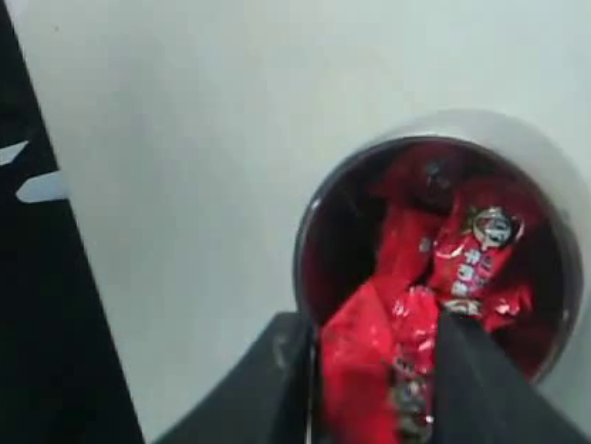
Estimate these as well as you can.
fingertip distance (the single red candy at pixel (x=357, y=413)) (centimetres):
1.3
